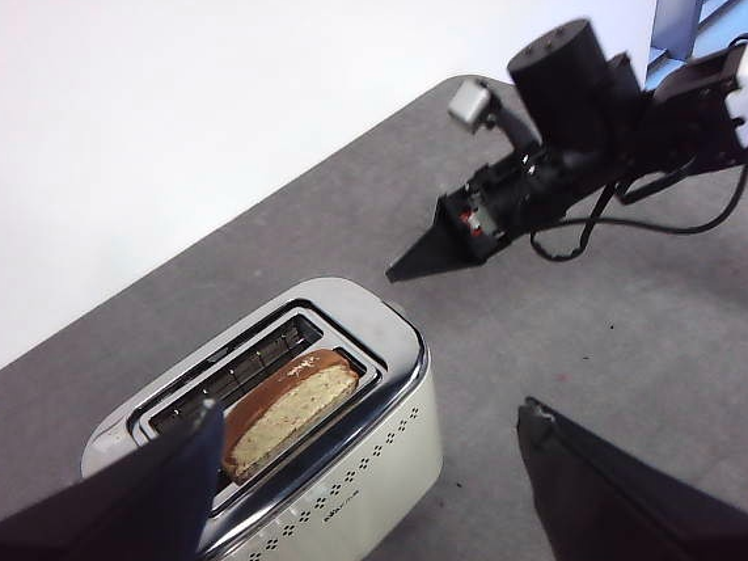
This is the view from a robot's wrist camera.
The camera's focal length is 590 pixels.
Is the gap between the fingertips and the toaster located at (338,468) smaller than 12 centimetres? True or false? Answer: false
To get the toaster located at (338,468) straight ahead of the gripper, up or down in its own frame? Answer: The gripper should go down.
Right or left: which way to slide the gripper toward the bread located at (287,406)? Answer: My answer: left.
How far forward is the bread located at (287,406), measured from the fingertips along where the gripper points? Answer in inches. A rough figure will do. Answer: About 9 inches, forward only.
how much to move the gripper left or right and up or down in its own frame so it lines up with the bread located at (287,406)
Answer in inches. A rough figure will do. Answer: Move 2 inches to the left and 5 inches down.
